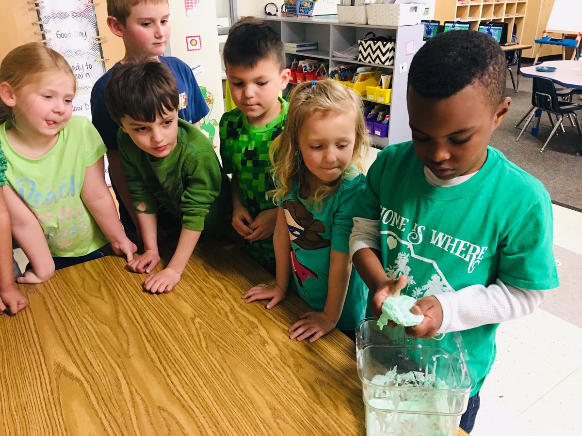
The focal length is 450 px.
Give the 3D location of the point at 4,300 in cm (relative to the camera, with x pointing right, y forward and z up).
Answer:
(-75, 116, -21)

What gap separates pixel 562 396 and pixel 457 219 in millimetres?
1622

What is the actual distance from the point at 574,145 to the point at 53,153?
5545 millimetres

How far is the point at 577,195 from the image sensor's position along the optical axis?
389 cm

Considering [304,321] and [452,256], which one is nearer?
[452,256]

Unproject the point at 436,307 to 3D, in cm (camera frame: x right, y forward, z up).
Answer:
(25, 78, -16)

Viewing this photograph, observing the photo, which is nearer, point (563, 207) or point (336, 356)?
point (336, 356)

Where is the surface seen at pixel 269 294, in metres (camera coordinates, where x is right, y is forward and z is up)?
(-0.06, 1.16, -0.20)

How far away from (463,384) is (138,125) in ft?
3.22

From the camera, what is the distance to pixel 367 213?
1.00 meters

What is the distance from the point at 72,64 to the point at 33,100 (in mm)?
2663

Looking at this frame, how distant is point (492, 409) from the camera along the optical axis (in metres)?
1.90

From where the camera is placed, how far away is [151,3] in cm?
148

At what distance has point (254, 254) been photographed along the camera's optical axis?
4.96 feet

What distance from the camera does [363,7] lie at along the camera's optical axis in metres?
4.68

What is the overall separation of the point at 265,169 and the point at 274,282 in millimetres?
344

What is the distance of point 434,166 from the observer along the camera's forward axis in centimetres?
77

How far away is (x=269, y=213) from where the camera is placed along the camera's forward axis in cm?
136

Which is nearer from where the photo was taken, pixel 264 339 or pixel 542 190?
pixel 542 190

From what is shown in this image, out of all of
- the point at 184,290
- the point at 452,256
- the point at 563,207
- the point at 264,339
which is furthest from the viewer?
the point at 563,207

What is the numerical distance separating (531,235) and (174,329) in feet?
2.60

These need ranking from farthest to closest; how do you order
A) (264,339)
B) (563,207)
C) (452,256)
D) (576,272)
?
1. (563,207)
2. (576,272)
3. (264,339)
4. (452,256)

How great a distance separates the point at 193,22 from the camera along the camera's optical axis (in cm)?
382
